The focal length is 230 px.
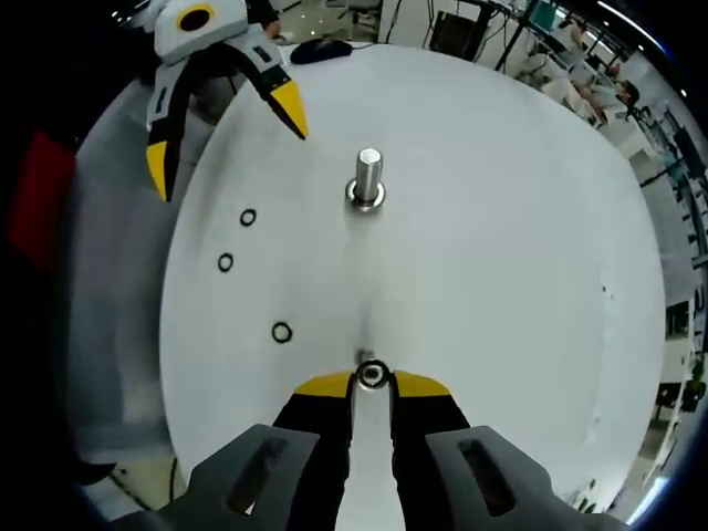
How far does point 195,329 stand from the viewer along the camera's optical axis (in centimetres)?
18.5

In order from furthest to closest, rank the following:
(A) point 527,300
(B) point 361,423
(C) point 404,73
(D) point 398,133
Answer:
(C) point 404,73
(D) point 398,133
(A) point 527,300
(B) point 361,423

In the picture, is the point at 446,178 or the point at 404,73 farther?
the point at 404,73

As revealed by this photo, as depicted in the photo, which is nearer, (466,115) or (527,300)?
(527,300)

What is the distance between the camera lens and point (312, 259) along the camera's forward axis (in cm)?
20.4

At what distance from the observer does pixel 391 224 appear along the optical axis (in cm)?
21.4

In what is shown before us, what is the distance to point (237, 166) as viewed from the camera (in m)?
0.224

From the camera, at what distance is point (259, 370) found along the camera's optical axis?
0.181 metres

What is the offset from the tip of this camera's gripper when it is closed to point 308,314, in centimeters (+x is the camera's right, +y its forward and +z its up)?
(-4.9, 6.8, 2.5)

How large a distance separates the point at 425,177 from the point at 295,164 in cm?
13.8

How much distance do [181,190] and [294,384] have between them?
0.304 meters

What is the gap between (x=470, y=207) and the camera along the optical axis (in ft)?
0.729

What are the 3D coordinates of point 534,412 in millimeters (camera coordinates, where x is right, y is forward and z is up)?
(197, 176, -161)

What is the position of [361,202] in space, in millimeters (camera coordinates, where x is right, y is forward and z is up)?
(0, 200, 60)

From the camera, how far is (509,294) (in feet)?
0.669

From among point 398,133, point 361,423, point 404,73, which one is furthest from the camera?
point 404,73

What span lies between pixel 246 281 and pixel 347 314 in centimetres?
9.8

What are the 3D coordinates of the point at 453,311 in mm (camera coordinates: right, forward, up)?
(82, 199, -36)

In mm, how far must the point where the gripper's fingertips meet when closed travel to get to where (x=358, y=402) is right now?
73

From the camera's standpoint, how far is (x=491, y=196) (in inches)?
8.95

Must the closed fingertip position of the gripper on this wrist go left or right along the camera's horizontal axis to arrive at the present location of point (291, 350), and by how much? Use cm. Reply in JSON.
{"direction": "left", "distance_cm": 6.4}

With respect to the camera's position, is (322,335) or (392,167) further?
(392,167)

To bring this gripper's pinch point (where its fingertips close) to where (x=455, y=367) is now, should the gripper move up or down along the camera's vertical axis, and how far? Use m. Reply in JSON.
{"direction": "down", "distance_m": 0.025}

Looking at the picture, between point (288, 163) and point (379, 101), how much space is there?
0.505 feet

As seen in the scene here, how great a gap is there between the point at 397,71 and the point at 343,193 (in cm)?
26.7

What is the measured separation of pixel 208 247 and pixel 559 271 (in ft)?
1.308

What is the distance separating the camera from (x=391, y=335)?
0.631ft
